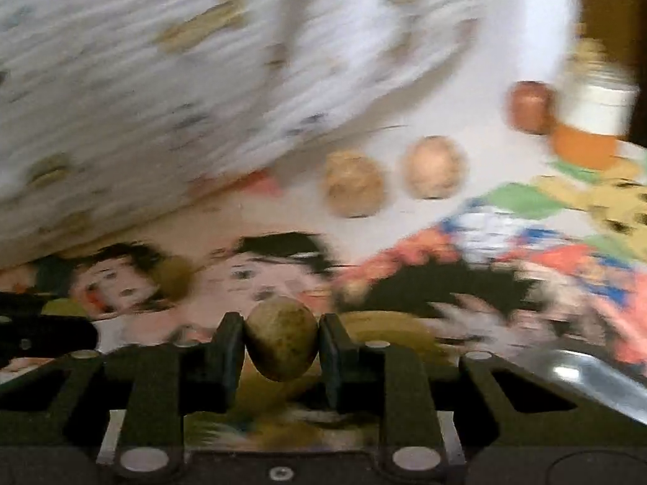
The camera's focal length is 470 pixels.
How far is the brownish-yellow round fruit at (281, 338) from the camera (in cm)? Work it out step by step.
Actual span ≈ 2.4 cm
Edges: (280, 381), (282, 297)
Apparent span = √((282 - 280)² + (381 - 297)²) = 84 px
Distance = focal length · actual span / apparent span = 470 · 2.4 / 84 = 13.4 cm
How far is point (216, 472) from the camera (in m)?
0.054
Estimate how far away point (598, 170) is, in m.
0.393
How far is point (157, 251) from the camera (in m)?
0.342
